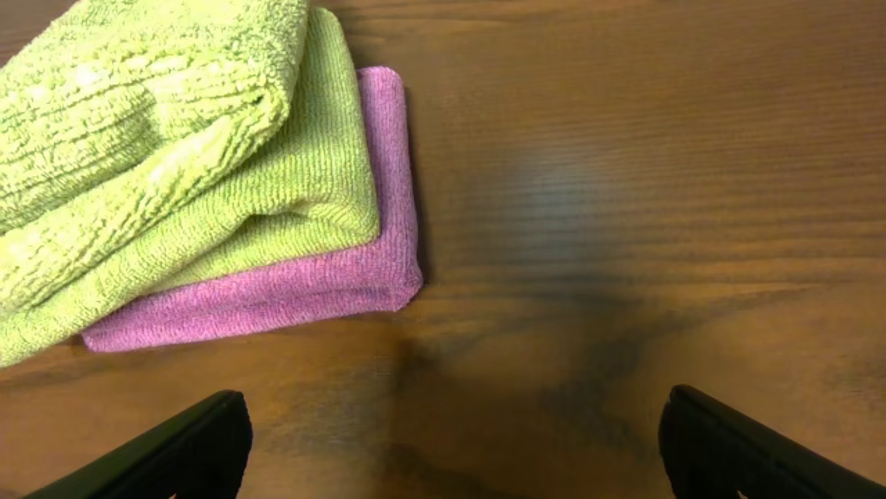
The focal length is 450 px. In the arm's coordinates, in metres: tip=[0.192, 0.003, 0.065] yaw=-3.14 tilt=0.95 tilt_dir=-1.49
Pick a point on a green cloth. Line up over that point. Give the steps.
Green cloth: pixel (168, 153)
Spot straight below the gripper: (466, 442)
Offset right in the image ~ -0.084 m
Offset up in the image ~ 0.073 m
Image right, in the arm's axes = (cos(yaw), sin(yaw)) = (cos(-3.14), sin(-3.14)) = (-1.000, -0.002)
Image up, in the arm's axes = (-sin(yaw), cos(yaw)) = (0.002, -1.000)
Move = offset right * image right + offset up * image up = -0.084 * (-1.000, -0.002) + 0.073 * (0.002, -1.000) = (0.084, -0.073) m
Goal = tip + move = (0.192, 0.003) + (0.084, -0.073) = (0.276, -0.070) m
Distance to move = sqrt(0.084**2 + (-0.073)**2) = 0.111 m
Lined up before moving (within 0.02 m)? 0.111 >= 0.02, so no
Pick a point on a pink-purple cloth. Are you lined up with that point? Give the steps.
Pink-purple cloth: pixel (312, 283)
Spot straight below the gripper: (466, 442)
Offset right in the image ~ -0.056 m
Offset up in the image ~ 0.054 m
Image right, in the arm's axes = (cos(yaw), sin(yaw)) = (cos(-3.14), sin(-3.14)) = (-1.000, -0.002)
Image up, in the arm's axes = (-sin(yaw), cos(yaw)) = (0.002, -1.000)
Move = offset right * image right + offset up * image up = -0.056 * (-1.000, -0.002) + 0.054 * (0.002, -1.000) = (0.056, -0.054) m
Goal = tip + move = (0.192, 0.003) + (0.056, -0.054) = (0.248, -0.051) m
Distance to move = sqrt(0.056**2 + (-0.054)**2) = 0.078 m
Lined up (within 0.02 m)? 0.078 >= 0.02, so no
